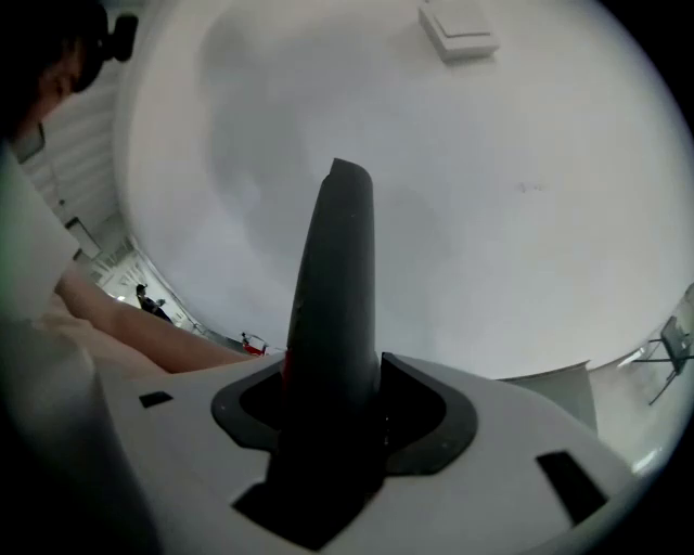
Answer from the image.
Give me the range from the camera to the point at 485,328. around 16.8 in
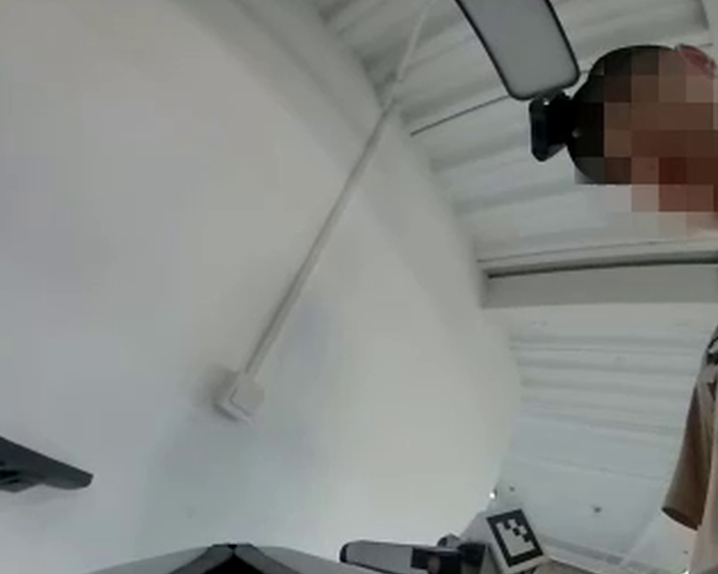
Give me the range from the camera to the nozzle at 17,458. around 9.5 in
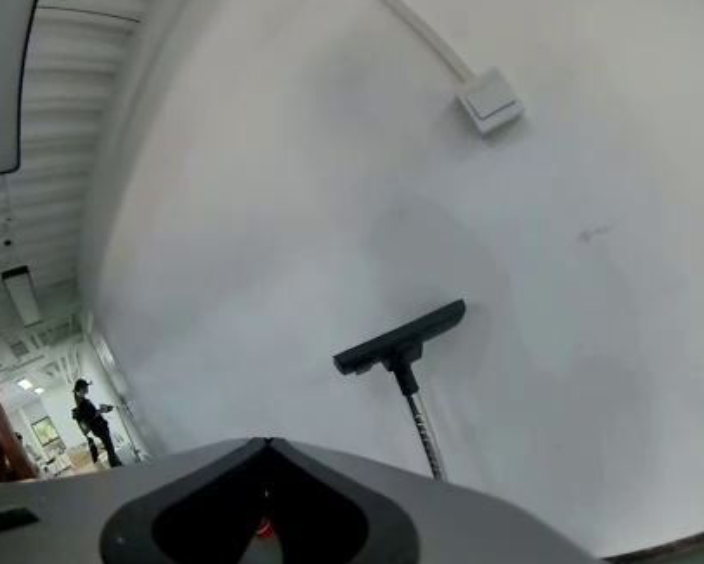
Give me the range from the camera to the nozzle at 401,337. around 18.9 in
